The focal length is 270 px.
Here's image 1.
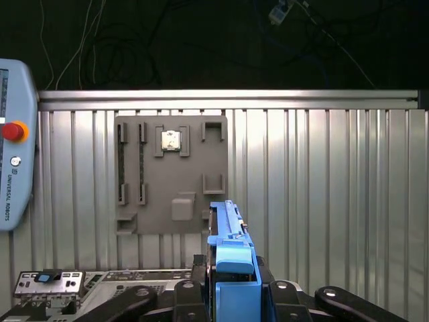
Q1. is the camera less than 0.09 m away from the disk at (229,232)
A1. no

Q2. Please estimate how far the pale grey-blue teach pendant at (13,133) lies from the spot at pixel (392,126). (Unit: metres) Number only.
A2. 0.684

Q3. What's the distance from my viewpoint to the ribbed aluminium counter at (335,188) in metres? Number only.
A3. 0.510

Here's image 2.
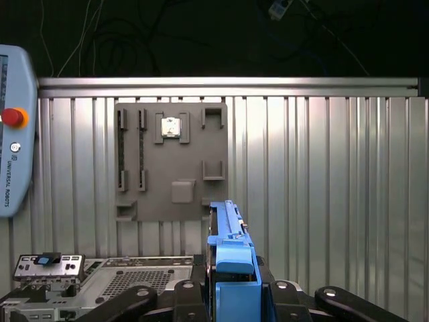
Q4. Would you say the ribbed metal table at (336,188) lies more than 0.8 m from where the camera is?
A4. no

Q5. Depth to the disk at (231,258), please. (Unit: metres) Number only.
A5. 0.122

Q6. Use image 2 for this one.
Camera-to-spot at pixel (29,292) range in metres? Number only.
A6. 0.361

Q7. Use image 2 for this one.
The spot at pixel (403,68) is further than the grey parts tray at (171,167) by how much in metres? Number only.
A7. 0.873

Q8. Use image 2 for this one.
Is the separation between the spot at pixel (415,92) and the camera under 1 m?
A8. yes

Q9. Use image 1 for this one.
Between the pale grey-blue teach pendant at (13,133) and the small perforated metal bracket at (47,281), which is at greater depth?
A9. pale grey-blue teach pendant

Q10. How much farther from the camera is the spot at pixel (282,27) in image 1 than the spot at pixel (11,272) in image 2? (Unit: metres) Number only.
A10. 0.833

